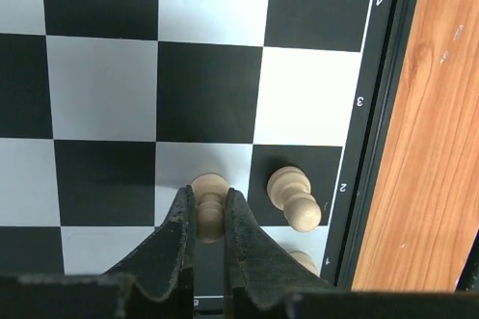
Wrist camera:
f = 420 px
**Question:** L/R offset to the board at <133, 53> from the tips?
**Answer:** 26 millimetres to the left

**Question:** Distance from the jaw tips to the board at <133, 53> along the approach axis?
**Answer:** approximately 31 millimetres

